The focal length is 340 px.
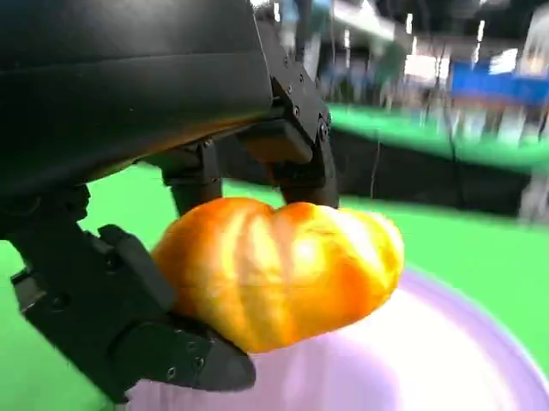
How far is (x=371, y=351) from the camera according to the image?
191 mm

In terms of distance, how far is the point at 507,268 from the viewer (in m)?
0.327

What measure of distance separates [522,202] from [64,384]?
92.3 cm

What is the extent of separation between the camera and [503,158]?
0.758 meters

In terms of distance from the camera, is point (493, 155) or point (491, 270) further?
point (493, 155)

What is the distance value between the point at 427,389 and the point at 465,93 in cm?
87.2

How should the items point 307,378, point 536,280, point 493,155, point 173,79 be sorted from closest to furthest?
point 173,79 → point 307,378 → point 536,280 → point 493,155

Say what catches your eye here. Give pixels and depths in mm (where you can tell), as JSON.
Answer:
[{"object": "plate", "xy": [446, 360], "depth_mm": 187}, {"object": "bun", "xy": [279, 270]}]

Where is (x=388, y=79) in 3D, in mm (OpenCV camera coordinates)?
(465, -548, 1437)

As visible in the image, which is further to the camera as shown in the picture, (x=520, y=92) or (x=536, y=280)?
(x=520, y=92)

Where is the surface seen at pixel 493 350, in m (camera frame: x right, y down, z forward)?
(0.119, 0.080, 0.185)

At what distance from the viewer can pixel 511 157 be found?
750mm

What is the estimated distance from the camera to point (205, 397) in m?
0.149

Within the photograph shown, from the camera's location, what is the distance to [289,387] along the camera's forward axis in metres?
0.161

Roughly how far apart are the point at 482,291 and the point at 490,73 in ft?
2.483

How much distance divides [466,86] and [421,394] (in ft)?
2.893

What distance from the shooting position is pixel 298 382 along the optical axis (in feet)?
0.539

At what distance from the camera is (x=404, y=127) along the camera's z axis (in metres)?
0.915
